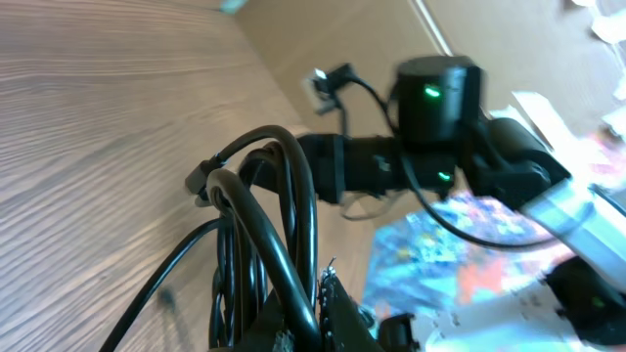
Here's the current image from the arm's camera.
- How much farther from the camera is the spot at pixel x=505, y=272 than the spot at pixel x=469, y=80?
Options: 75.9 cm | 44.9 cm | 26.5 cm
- 75.9 cm
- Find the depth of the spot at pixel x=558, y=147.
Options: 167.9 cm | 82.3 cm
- 82.3 cm
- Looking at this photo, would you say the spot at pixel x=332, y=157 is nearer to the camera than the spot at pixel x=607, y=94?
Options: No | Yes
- Yes
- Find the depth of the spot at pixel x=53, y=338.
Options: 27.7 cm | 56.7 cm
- 27.7 cm
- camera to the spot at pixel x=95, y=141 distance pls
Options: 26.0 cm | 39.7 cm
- 39.7 cm
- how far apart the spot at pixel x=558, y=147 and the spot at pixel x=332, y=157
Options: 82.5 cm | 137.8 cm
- 82.5 cm
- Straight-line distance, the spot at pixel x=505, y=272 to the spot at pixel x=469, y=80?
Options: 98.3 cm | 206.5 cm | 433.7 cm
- 98.3 cm
